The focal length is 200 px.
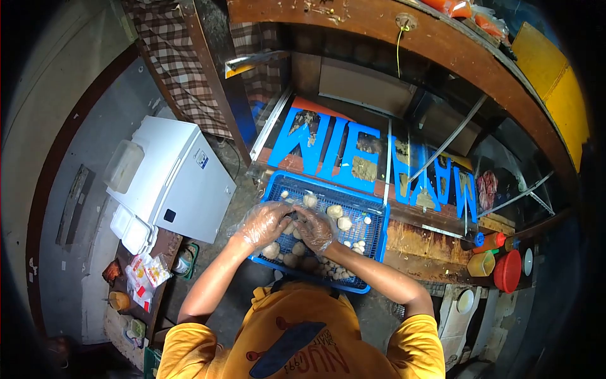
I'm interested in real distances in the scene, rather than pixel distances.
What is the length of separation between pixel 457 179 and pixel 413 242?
30.6cm

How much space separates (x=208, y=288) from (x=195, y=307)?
2.29 inches

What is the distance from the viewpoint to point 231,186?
1510 millimetres

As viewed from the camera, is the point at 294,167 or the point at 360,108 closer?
the point at 294,167

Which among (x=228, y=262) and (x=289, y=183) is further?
(x=289, y=183)

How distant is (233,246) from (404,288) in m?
0.40

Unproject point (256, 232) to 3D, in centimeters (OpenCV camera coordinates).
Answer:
(-8.9, 9.8, 40.7)

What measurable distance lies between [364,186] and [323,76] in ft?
1.48

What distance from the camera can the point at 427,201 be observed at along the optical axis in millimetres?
538

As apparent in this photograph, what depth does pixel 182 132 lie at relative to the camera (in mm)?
837

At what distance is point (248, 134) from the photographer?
51.0 cm

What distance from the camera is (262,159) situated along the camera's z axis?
1.952ft

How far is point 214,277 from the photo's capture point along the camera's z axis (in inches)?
14.39

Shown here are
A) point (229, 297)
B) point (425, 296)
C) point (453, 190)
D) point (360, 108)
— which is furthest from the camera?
point (229, 297)

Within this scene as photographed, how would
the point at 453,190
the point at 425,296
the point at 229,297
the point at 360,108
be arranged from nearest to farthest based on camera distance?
the point at 425,296 < the point at 453,190 < the point at 360,108 < the point at 229,297

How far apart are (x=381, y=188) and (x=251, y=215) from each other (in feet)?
1.26

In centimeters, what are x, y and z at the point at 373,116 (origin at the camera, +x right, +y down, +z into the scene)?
(31.3, -29.1, 72.3)

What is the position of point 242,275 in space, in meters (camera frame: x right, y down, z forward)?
(-0.401, 0.644, 1.278)

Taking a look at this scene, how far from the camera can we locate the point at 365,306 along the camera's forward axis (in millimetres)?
1257

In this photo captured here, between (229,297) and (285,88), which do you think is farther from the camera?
(229,297)

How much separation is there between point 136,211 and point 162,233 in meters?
0.30

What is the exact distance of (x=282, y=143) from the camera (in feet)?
2.01

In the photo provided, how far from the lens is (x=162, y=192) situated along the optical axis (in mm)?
754
